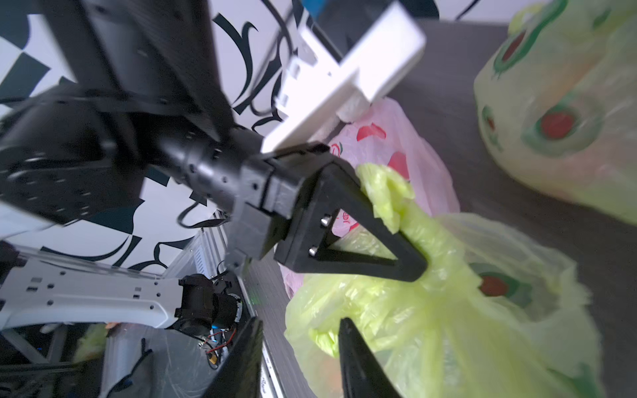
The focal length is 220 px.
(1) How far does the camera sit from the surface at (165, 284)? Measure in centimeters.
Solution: 37.5 centimeters from the camera.
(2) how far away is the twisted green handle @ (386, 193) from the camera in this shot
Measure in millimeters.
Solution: About 110 millimeters from the camera.
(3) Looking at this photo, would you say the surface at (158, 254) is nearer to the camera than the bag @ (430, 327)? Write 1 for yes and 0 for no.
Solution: 0
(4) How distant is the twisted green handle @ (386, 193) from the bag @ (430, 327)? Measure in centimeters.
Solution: ~8.0 centimeters
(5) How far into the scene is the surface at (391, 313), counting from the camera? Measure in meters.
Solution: I'd say 0.134 meters.
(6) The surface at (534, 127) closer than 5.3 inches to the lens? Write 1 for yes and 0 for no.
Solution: 0
